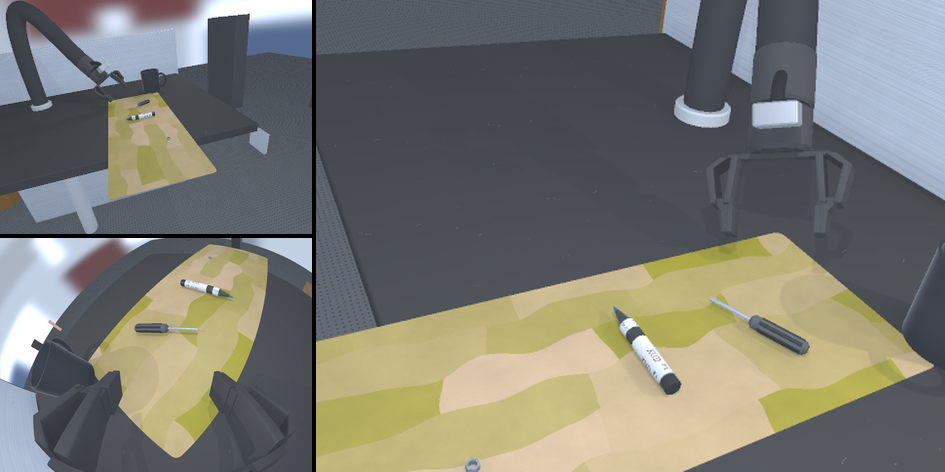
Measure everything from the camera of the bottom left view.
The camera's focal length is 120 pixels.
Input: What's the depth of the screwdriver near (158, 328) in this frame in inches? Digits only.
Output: 7.3
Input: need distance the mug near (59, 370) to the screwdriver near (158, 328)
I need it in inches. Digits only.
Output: 6.4
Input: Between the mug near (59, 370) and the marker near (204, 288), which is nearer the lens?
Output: mug
